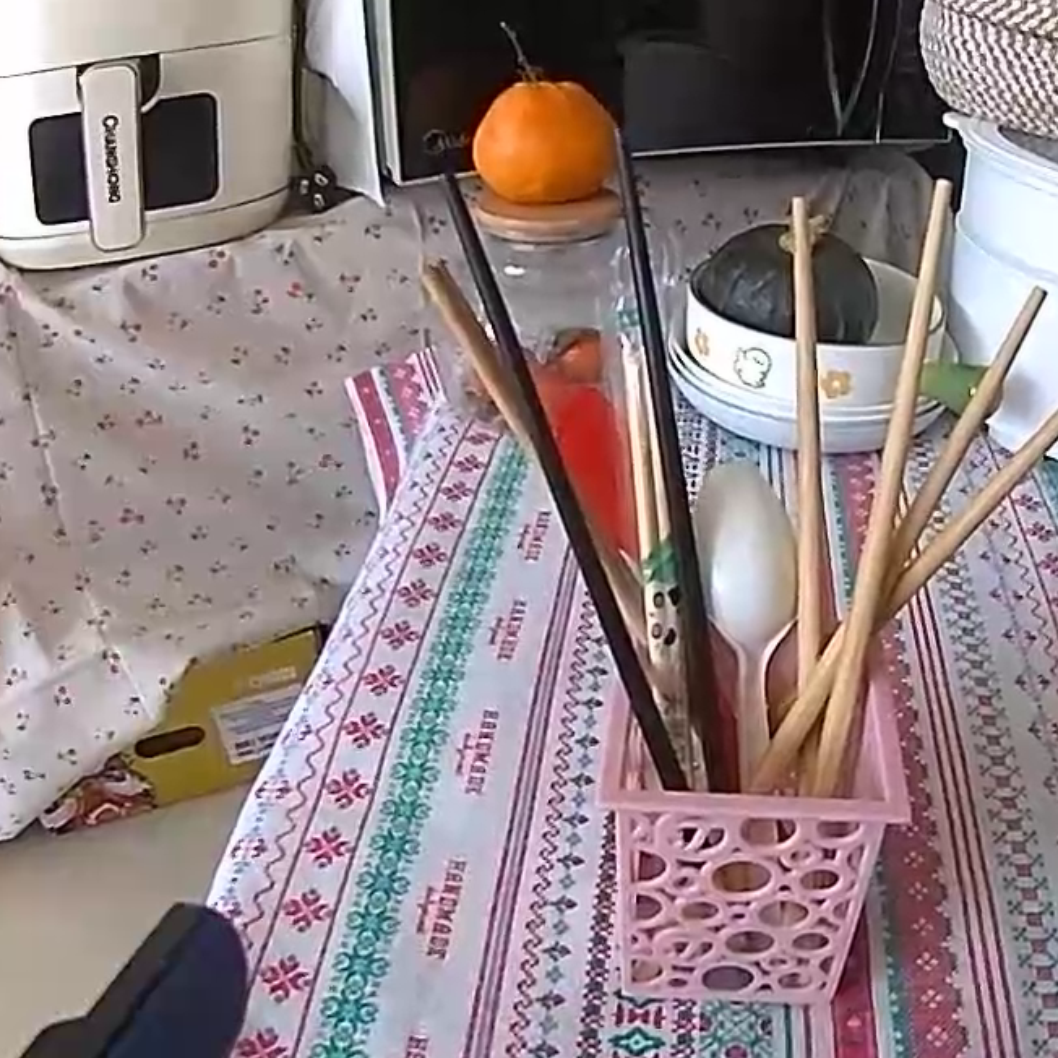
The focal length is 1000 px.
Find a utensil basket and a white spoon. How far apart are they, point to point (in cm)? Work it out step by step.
Utensil basket: pixel (735, 896), depth ≈ 26.1 cm
White spoon: pixel (745, 537), depth ≈ 27.3 cm
Offset in the image plane ≈ 9.7 cm
Depth offset = 27.3 - 26.1 = 1.2 cm
Straight-line distance = √(offset in the image plane² + depth offset²) = √(9.7² + 1.2²) = 9.8 cm
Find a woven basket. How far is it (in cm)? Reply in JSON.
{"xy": [1032, 39], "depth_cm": 46.1}
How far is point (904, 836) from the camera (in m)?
0.351
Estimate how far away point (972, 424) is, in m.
0.254
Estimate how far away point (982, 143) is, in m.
0.482
